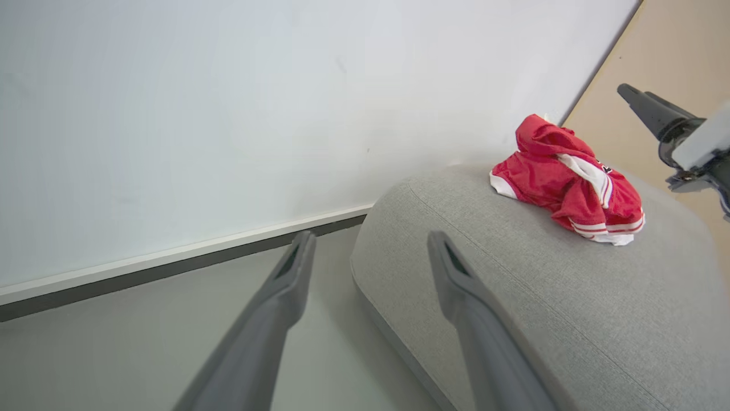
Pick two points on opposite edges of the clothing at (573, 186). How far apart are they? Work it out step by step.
Actual size ~ 11.5 cm
Edge pixels: (555, 221), (592, 151)
Size in pixels = sqrt((592 - 555)**2 + (221 - 151)**2) = 79 px
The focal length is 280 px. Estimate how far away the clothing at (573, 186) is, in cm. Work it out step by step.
Depth = focal length * actual size / size in pixels = 280 * 11.5 / 79 = 40.8 cm
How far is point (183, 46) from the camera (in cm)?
35.9
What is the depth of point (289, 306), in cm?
8.3
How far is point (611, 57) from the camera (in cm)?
116.0
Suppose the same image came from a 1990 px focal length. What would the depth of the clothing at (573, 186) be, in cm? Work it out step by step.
Depth = focal length * actual size / size in pixels = 1990 * 11.5 / 79 = 289.7 cm
